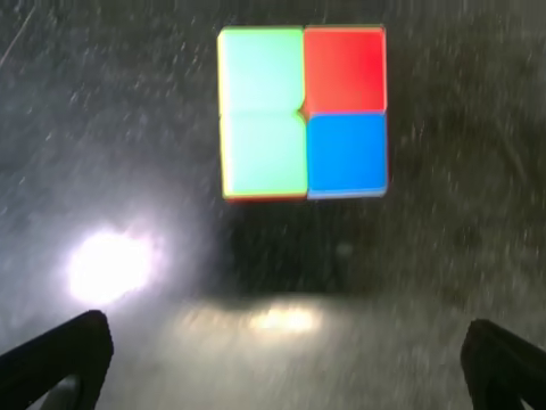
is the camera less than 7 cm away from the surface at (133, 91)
nope
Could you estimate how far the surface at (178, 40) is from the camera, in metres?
About 0.16 m from the camera.
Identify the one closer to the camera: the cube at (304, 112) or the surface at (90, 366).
The surface at (90, 366) is closer.
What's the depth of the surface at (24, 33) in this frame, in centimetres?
About 16 cm from the camera.
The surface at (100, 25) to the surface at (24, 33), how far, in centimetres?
Roughly 3 cm in a straight line.
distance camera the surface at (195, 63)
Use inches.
It's 6 in away.
